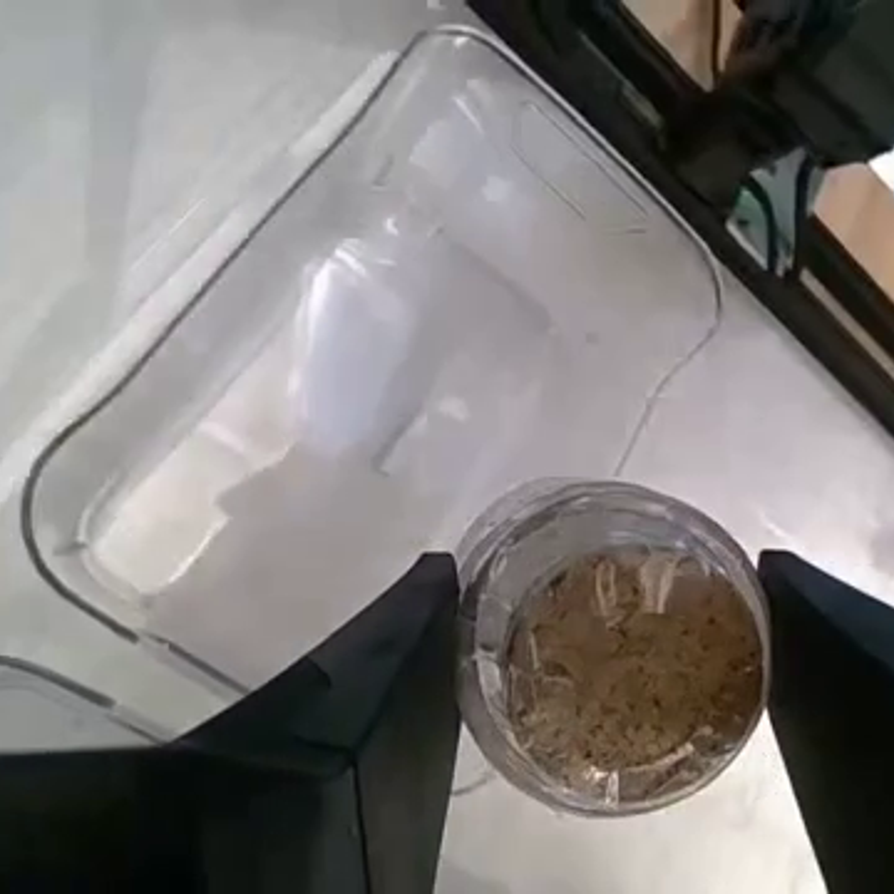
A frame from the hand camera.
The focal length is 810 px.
* **the lid at (x=418, y=358) physical width:** 6.4 inches
